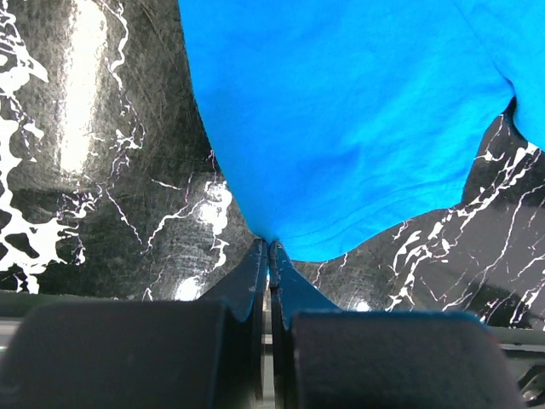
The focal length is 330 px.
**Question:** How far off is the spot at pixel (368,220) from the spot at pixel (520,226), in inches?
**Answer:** Approx. 5.8 in

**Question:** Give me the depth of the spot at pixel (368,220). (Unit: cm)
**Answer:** Approx. 21.1 cm

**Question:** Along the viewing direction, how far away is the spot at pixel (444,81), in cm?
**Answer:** Approx. 18.3 cm

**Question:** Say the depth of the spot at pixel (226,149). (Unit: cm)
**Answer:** Approx. 17.0 cm

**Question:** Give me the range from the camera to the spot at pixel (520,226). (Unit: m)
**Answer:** Approx. 0.264 m

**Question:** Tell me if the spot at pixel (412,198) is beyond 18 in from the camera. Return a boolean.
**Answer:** False

